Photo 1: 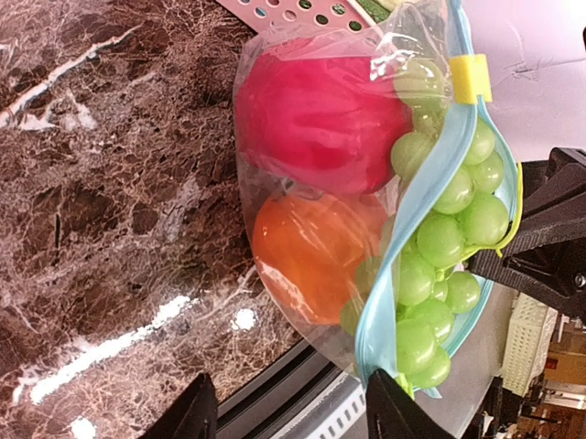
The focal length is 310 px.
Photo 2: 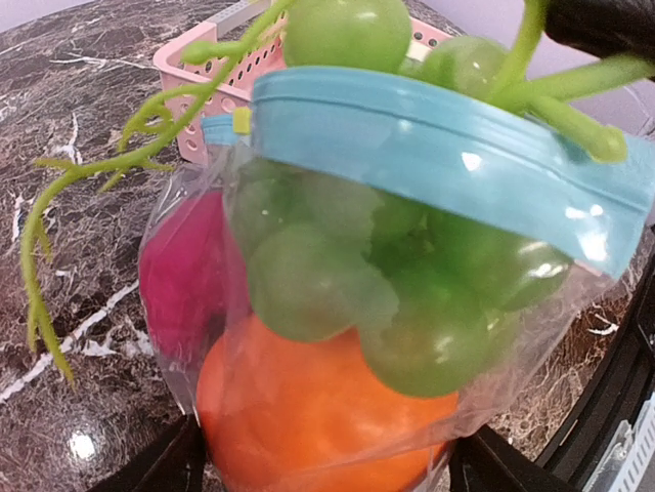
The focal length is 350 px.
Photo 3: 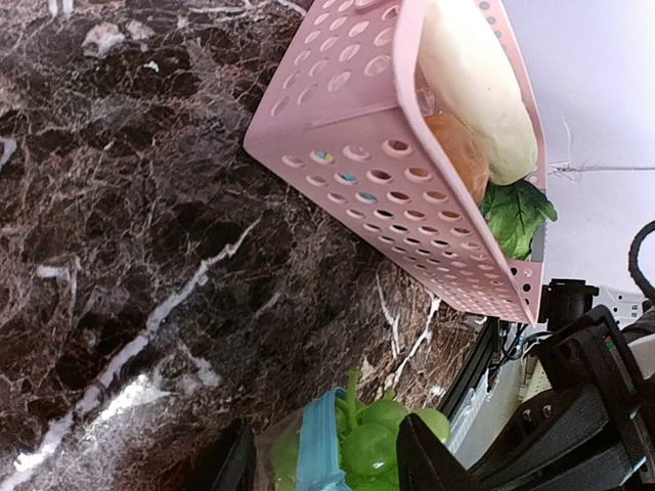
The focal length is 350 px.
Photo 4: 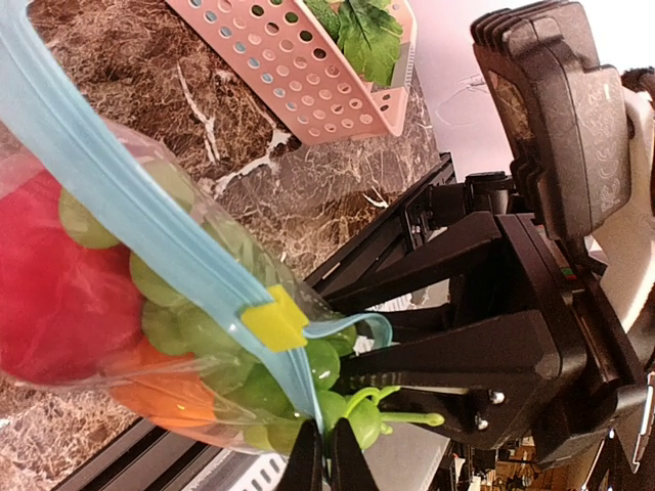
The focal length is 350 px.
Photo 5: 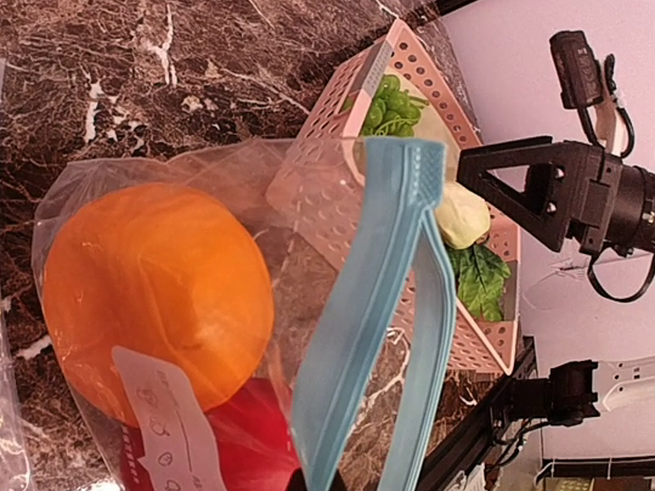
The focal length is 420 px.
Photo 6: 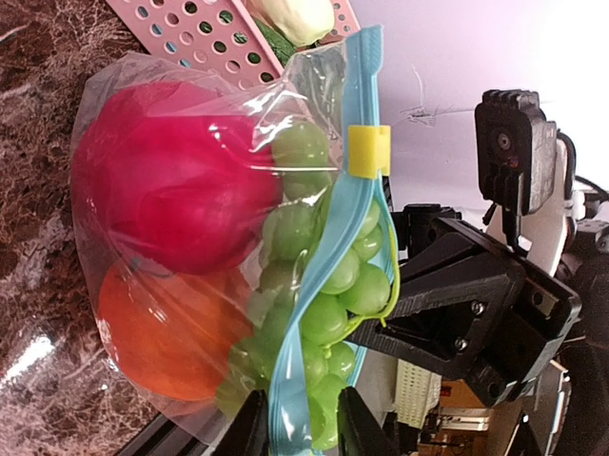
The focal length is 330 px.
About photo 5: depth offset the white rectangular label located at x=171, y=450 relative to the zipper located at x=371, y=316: 3.7 cm
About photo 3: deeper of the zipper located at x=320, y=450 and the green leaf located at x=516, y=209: the green leaf
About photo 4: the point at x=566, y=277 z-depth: 9.4 cm
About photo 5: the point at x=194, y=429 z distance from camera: 11.2 cm
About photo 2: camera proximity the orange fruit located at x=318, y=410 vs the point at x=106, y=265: the orange fruit located at x=318, y=410
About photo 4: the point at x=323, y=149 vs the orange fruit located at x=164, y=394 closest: the orange fruit located at x=164, y=394
